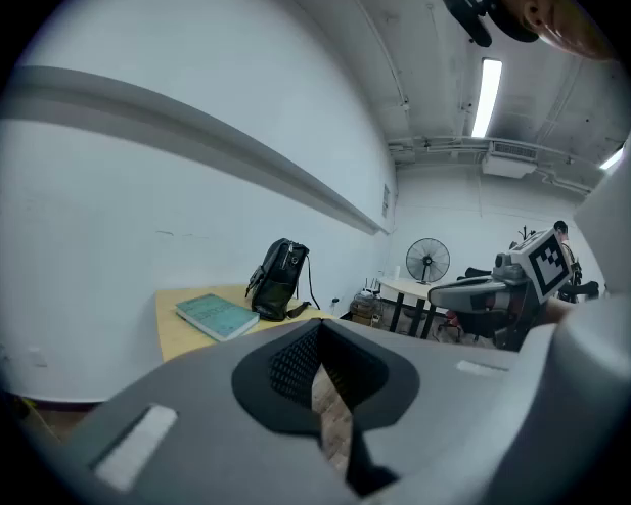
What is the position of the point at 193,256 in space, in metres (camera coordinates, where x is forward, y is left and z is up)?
(0.600, 0.553, -0.019)

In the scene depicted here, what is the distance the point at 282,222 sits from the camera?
94.9 centimetres

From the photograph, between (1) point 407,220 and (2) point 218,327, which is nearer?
(2) point 218,327

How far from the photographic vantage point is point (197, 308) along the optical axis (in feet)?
1.357

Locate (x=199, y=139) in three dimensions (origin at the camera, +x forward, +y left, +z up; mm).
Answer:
(496, 517, 498)

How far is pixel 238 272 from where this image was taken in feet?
2.576

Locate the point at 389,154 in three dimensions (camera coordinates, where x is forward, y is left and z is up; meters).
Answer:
(2.177, -1.236, 1.645)

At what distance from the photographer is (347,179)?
1.197 meters

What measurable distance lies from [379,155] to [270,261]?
2130mm

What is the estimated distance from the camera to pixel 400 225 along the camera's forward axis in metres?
2.756

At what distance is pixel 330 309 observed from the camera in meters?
1.629

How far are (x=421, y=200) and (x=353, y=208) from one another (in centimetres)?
206.2

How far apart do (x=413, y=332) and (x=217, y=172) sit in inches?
76.62

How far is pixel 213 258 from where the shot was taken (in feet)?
2.203

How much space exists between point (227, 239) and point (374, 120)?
224.3 centimetres

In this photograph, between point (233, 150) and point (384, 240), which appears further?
point (384, 240)

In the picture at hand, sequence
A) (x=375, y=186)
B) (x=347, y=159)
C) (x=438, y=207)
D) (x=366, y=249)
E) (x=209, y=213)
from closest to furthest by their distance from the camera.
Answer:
(x=209, y=213) → (x=347, y=159) → (x=375, y=186) → (x=366, y=249) → (x=438, y=207)

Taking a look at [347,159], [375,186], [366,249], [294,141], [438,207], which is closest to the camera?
[294,141]

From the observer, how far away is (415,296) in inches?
42.70

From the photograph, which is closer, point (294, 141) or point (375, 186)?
point (294, 141)

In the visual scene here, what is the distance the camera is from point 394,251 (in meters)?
2.846

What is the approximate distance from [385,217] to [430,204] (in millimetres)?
1121

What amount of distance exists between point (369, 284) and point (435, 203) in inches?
77.70
